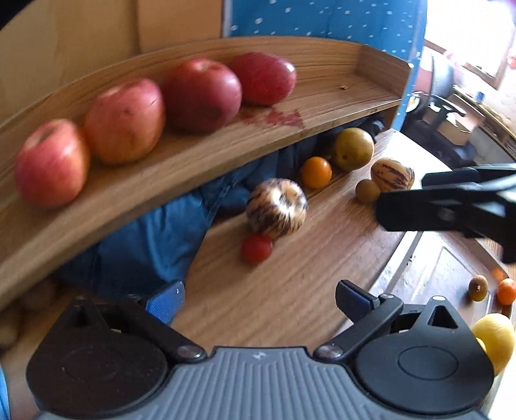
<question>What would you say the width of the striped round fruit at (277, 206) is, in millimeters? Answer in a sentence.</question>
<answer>In reality, the striped round fruit at (277, 206) is 52 mm wide.</answer>
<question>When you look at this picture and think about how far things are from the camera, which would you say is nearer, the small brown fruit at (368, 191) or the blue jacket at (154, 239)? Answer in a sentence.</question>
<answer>Looking at the small brown fruit at (368, 191) and the blue jacket at (154, 239), the camera sits closer to the blue jacket.</answer>
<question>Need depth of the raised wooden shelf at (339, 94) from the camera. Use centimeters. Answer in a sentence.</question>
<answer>In camera coordinates, the raised wooden shelf at (339, 94) has a depth of 28.5 cm.</answer>
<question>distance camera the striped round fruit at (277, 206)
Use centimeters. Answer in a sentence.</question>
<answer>The striped round fruit at (277, 206) is at a depth of 18.0 cm.</answer>
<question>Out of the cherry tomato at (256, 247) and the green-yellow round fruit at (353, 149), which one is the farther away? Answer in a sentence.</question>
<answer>Of the cherry tomato at (256, 247) and the green-yellow round fruit at (353, 149), the one with the larger depth is the green-yellow round fruit.</answer>
